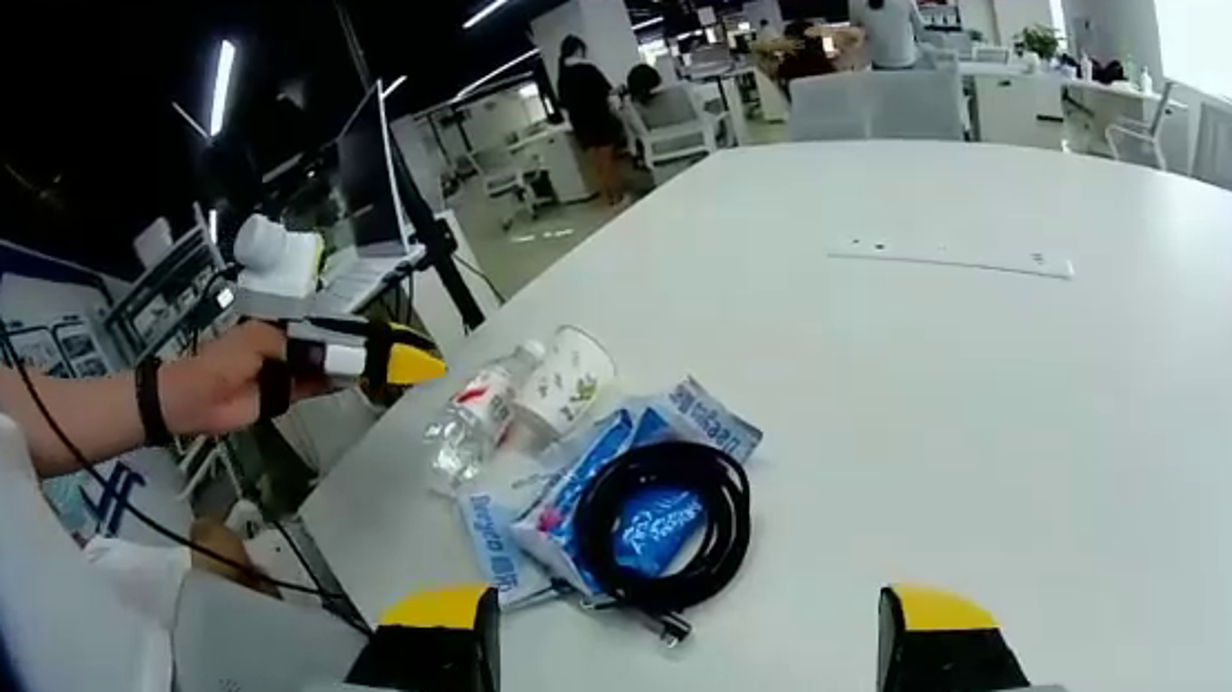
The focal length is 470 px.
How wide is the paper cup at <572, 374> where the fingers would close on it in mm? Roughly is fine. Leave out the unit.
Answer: 53
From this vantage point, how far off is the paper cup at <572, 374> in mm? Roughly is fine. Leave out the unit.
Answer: 373
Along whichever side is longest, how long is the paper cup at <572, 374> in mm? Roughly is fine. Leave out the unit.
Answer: 86
